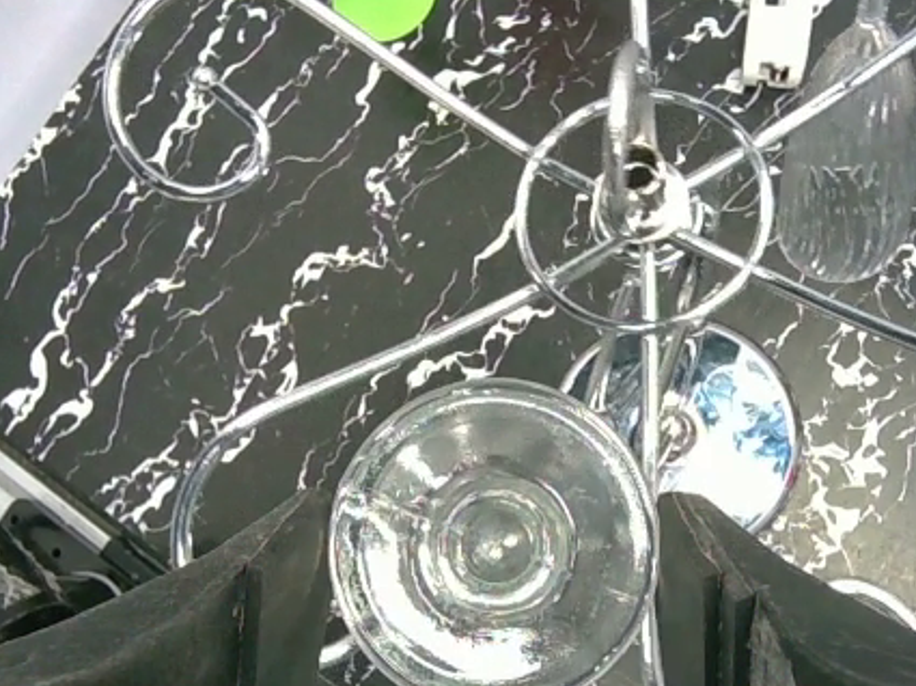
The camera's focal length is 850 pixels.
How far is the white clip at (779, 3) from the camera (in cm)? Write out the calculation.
Real span ≈ 3.8 cm
Edges: (748, 1), (812, 7)
Span in the image = √((812 - 748)² + (7 - 1)²) = 64 px
Depth = focal length · real span / span in the image = 850 · 3.8 / 64 = 50.5 cm
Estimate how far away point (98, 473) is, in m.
0.552
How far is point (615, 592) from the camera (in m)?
0.141
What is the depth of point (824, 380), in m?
0.488
